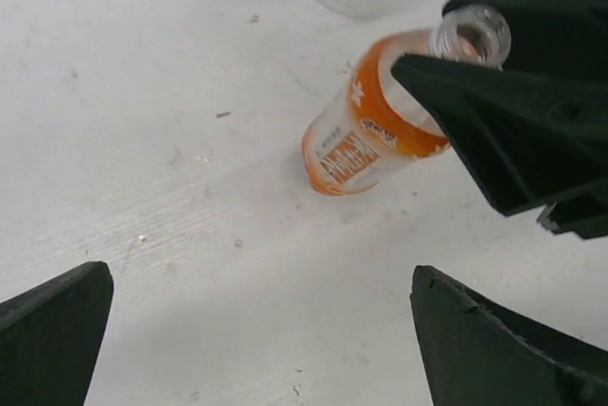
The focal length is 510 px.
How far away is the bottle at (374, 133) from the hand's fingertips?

13.0 cm.

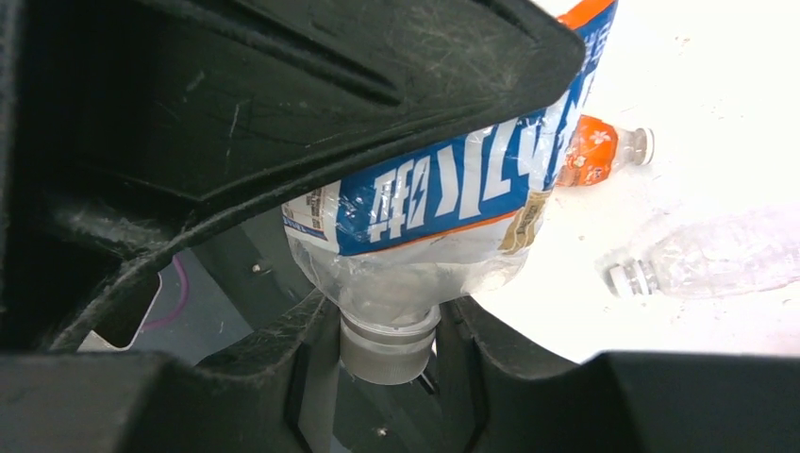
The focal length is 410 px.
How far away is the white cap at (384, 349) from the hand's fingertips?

4.1 cm.

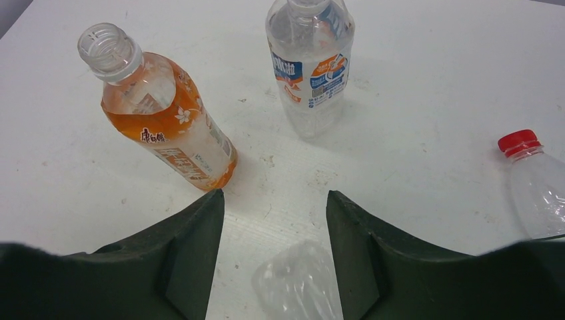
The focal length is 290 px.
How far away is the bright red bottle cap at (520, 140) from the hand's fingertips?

29.3 cm.

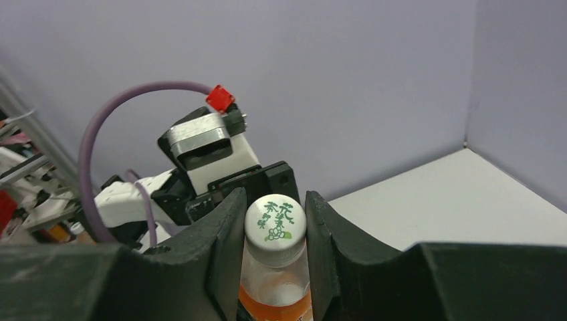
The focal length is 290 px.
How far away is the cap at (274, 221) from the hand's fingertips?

2.4 cm.

